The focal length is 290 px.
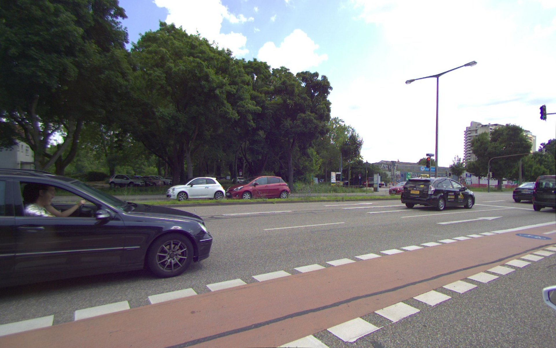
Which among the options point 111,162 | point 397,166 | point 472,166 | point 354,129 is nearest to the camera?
point 354,129

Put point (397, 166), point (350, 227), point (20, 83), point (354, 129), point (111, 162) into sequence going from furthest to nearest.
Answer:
point (397, 166) → point (111, 162) → point (354, 129) → point (20, 83) → point (350, 227)

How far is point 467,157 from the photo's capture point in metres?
66.6

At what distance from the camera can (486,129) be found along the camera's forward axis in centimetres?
5378

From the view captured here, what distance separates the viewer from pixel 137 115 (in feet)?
86.9

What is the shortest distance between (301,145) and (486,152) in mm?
40615

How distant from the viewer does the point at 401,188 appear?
14149mm

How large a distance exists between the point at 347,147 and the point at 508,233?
25531mm

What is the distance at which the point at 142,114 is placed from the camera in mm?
25057

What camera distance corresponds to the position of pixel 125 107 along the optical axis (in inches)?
870

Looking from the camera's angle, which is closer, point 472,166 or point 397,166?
point 472,166

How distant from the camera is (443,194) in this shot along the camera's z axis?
45.3 ft

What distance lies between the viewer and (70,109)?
18.8 meters

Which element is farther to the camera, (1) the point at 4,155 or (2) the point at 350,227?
(1) the point at 4,155

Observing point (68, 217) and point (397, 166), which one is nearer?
point (68, 217)

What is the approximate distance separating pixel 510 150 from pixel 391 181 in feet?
72.7

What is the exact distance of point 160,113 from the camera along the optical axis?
1929cm

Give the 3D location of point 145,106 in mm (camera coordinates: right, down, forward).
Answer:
(-10943, -5388, 23152)

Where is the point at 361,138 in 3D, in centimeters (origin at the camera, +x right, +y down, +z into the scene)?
(958, -423, 3358)

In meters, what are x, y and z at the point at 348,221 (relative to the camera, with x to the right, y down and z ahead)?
(2.16, 1.38, 8.97)

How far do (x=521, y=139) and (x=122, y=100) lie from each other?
6115 cm

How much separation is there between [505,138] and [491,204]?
1906 inches

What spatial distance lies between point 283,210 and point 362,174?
66291 millimetres
